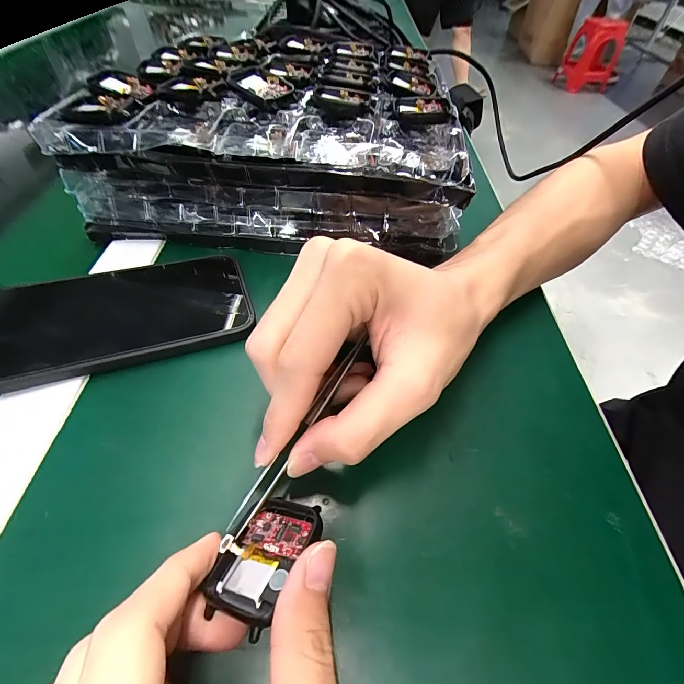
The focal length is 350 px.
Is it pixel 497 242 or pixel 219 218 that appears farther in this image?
pixel 219 218

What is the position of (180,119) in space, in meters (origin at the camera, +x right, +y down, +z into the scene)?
(-0.120, -0.165, 0.257)

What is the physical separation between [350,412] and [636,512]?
0.153m

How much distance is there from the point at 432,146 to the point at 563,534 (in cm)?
24.9

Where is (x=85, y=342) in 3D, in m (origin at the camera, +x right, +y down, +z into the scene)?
(-0.150, 0.000, 0.203)

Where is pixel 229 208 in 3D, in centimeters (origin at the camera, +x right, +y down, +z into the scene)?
(-8.2, -9.8, 25.4)

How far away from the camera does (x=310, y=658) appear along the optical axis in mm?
103

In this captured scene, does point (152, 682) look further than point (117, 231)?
No

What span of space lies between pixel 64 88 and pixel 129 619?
3.719 ft

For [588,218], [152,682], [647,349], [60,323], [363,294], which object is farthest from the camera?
[647,349]

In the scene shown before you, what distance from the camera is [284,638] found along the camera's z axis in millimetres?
106

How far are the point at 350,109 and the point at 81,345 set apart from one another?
0.237m

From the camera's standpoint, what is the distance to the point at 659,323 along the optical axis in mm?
1228

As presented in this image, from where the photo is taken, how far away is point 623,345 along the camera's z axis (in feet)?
3.971

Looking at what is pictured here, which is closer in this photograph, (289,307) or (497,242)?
(289,307)

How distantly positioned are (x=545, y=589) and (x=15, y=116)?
3.662 feet

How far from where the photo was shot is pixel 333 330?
139mm

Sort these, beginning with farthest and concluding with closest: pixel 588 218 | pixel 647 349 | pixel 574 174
pixel 647 349 > pixel 574 174 > pixel 588 218

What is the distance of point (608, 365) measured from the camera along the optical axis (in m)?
1.188

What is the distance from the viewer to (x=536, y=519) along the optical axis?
0.166 metres

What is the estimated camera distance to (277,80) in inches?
10.60

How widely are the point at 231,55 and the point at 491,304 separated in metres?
0.352

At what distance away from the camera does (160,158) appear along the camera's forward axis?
226mm
